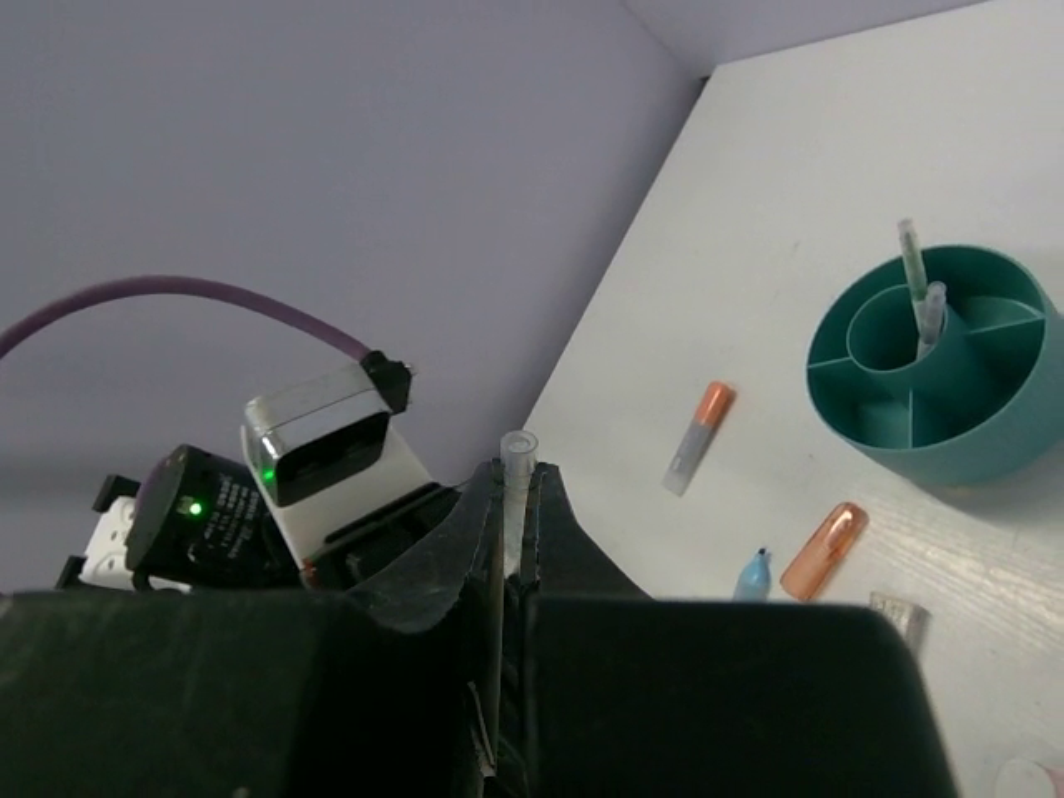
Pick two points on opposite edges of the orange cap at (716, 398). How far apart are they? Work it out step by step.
True span ≈ 4.4 cm
Edge pixels: (704, 424), (724, 384)
Apparent span = √((724 − 704)² + (424 − 384)²) = 45 px
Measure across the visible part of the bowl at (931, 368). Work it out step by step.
True span ≈ 14.4 cm
Edge pixels: (874, 459), (1030, 273)
Apparent span = √((1030 − 874)² + (459 − 273)²) = 243 px
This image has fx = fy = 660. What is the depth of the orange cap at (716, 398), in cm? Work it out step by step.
Distance from the camera = focal length × true span ÷ apparent span = 660 × 4.4 ÷ 45 = 64.5 cm
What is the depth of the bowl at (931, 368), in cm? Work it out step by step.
Distance from the camera = focal length × true span ÷ apparent span = 660 × 14.4 ÷ 243 = 39.1 cm
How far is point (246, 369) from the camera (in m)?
0.770
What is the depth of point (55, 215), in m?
0.648
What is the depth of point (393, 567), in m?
0.085
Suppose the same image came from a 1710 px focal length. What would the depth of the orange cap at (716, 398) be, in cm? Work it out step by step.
Distance from the camera = focal length × true span ÷ apparent span = 1710 × 4.4 ÷ 45 = 167.2 cm
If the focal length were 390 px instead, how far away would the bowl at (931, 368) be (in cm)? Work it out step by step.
Distance from the camera = focal length × true span ÷ apparent span = 390 × 14.4 ÷ 243 = 23.1 cm
